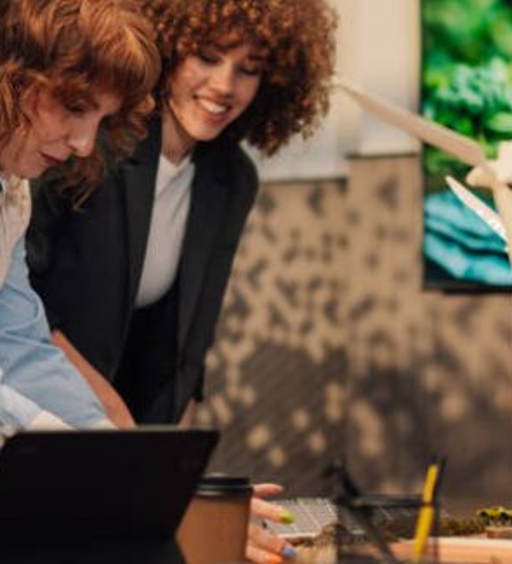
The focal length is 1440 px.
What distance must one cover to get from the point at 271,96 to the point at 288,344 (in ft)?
7.86

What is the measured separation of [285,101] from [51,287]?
49 cm

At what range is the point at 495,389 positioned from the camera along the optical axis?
439 cm

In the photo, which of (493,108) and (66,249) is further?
(493,108)

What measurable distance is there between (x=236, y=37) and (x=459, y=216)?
229 centimetres

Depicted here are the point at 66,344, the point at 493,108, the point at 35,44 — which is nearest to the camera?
the point at 35,44

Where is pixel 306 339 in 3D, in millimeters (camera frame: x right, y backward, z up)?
(160, -4662, -183)

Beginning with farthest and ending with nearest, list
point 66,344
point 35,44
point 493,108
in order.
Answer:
point 493,108 → point 66,344 → point 35,44

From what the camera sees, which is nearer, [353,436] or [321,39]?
[321,39]

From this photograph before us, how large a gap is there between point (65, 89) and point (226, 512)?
631mm

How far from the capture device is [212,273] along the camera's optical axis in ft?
7.72

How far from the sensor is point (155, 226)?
2331 millimetres

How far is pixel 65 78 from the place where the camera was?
1.59m

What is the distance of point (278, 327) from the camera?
4.67 m

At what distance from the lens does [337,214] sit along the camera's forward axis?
4.63m

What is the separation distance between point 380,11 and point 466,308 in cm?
98

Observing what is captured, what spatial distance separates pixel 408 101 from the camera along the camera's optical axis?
448 centimetres

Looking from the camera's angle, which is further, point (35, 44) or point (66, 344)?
point (66, 344)

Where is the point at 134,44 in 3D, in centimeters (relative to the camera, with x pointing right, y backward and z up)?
(-14, -161, 27)

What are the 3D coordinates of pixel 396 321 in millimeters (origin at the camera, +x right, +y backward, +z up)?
(431, -4488, -121)

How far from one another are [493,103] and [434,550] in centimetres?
347

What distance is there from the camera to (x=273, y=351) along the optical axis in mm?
4673

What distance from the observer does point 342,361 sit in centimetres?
465
